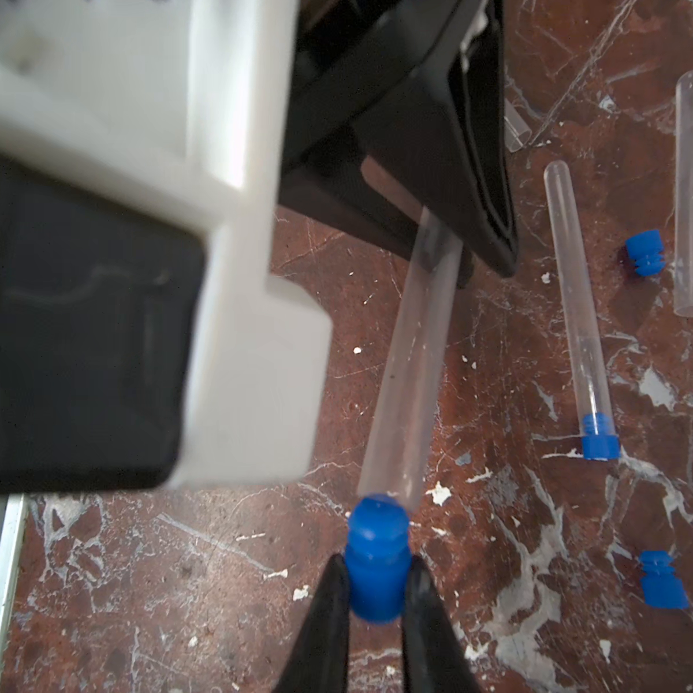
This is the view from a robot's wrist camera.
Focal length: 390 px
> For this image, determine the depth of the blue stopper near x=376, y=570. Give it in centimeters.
8.4 centimeters
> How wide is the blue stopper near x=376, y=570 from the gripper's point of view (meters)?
0.015 meters
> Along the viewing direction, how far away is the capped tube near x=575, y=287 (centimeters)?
21.1 centimeters
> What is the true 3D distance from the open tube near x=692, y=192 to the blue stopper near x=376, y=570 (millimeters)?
264 millimeters
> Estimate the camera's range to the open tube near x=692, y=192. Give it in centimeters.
22.4 centimeters
